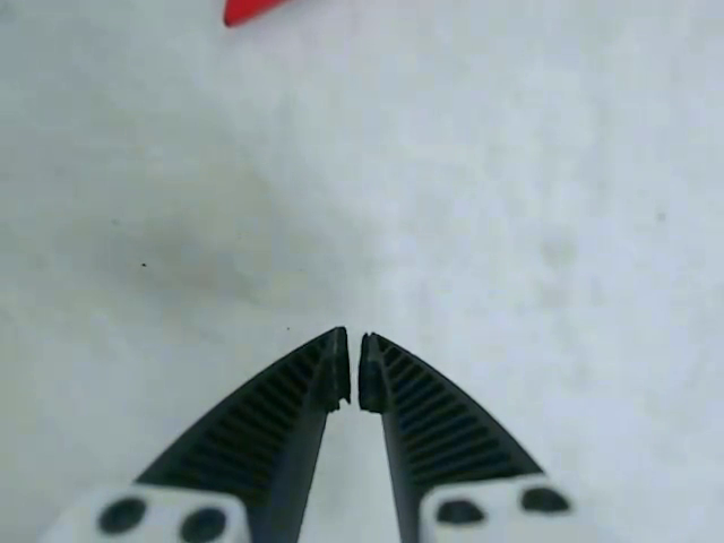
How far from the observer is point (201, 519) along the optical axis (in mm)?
73

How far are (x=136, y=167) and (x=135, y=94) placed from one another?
0.056ft

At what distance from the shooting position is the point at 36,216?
4.93 inches

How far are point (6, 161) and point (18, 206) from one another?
0.012m

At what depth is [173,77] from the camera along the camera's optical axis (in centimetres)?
10.6

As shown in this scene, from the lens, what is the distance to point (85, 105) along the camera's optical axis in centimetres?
11.0

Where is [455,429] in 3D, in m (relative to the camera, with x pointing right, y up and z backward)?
(0.015, -0.029, -0.093)

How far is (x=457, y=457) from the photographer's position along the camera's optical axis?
3.44 inches

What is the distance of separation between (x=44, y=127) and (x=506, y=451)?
11.7 cm

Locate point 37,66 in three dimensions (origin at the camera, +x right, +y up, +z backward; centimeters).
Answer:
(-6.9, 4.2, -10.5)

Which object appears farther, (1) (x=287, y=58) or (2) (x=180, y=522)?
(1) (x=287, y=58)

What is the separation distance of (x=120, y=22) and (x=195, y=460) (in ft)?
0.276

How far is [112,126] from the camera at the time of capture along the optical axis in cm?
11.2

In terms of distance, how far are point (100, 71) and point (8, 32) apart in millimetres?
18

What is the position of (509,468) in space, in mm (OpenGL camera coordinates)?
(22, -33, -85)

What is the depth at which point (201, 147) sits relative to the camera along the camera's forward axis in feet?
0.377

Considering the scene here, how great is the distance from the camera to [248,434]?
9.2cm

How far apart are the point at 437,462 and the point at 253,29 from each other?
8.8 cm

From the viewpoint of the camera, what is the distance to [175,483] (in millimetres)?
82

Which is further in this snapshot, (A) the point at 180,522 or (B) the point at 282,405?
(B) the point at 282,405

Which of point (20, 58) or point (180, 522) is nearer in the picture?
point (180, 522)
